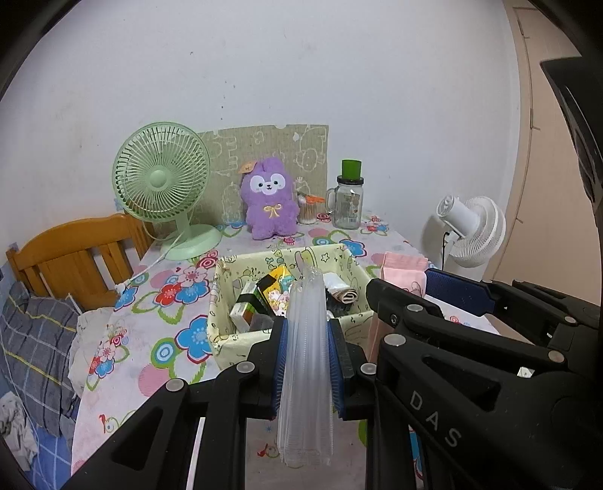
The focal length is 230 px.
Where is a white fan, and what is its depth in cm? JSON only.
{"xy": [476, 220], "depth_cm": 65.2}
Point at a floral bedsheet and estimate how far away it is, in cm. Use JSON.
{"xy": [155, 337], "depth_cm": 30.6}
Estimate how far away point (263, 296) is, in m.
0.309
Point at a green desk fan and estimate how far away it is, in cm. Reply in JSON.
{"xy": [162, 166], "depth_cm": 34.8}
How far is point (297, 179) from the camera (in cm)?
65.5
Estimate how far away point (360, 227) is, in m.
0.637
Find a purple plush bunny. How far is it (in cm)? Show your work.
Position in the image: (267, 189)
Edge pixels: (246, 203), (292, 193)
Size in pixels = √((292 − 246)² + (203 − 193)²) = 47 px
Physical size ≈ 12.0 cm
Distance = focal length × physical size ÷ size in pixels = 230 × 12.0 ÷ 47 = 58.7 cm
